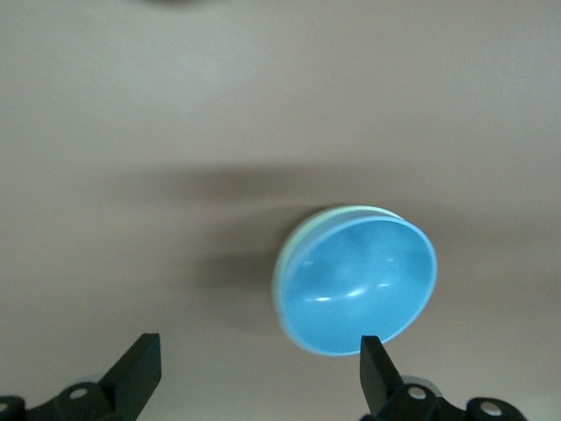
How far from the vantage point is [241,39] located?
0.268m

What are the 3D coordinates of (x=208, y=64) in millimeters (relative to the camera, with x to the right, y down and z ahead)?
(-60, -119, 269)

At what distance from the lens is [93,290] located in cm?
30.1

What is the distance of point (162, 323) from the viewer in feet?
1.058

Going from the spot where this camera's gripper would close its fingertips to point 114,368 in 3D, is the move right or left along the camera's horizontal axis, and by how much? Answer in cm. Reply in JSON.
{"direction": "left", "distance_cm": 4.9}

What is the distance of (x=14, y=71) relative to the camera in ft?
0.808

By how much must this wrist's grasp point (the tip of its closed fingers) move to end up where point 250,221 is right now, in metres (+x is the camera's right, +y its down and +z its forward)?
(-0.020, -0.056, 0.147)

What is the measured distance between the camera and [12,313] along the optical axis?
11.56 inches

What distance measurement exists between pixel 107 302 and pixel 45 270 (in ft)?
0.188

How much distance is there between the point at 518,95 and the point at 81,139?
395 millimetres

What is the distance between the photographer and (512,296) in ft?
1.291

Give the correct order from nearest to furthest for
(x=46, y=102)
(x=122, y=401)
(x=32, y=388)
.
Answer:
(x=122, y=401) → (x=46, y=102) → (x=32, y=388)

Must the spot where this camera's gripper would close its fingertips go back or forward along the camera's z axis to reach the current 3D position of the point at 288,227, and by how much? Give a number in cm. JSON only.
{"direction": "forward", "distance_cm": 15.6}

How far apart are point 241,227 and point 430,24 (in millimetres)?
243

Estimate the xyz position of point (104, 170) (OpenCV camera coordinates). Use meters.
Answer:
(-0.146, -0.036, 0.276)

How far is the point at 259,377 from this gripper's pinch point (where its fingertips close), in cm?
22.6

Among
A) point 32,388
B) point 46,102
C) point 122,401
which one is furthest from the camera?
point 32,388

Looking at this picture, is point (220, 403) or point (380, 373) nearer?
point (380, 373)

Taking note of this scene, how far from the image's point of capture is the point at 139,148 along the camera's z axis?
0.276m

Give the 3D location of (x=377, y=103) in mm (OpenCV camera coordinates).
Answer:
(84, -98, 302)

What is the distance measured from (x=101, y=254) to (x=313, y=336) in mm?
199

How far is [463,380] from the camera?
417mm

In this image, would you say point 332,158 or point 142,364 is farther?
point 332,158

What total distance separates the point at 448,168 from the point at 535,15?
0.500 ft

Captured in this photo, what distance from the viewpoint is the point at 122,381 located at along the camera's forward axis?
116mm

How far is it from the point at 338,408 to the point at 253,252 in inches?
8.80

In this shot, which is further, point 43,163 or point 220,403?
point 220,403
